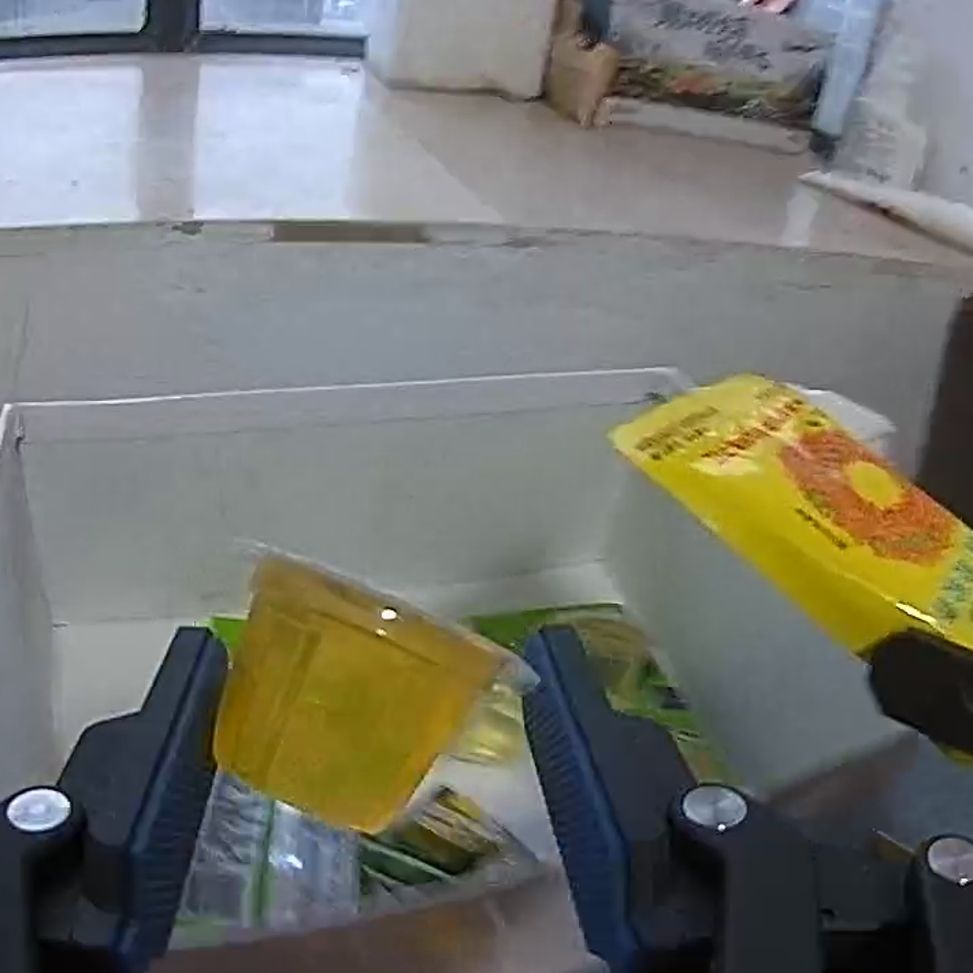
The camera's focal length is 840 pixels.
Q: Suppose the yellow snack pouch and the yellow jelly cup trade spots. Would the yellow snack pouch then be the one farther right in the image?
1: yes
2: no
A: 2
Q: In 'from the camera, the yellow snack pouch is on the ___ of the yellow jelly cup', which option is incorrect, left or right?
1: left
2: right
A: 1
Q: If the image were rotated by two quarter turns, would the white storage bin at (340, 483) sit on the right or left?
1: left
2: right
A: 2
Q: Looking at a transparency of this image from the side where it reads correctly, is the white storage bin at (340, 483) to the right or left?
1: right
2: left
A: 2
